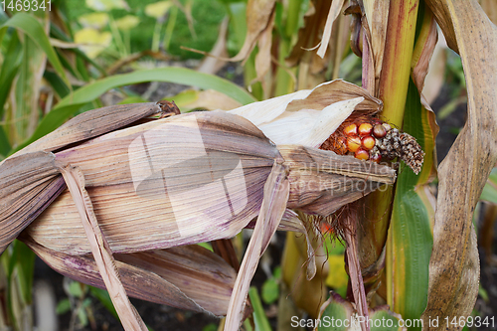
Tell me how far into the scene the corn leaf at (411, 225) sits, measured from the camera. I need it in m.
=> 0.314 metres
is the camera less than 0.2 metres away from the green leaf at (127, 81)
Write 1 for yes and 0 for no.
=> 0
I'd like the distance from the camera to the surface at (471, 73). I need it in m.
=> 0.257 metres
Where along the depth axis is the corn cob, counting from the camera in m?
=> 0.254 metres
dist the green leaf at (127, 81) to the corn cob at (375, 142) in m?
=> 0.210 metres
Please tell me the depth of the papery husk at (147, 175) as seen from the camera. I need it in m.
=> 0.240 metres
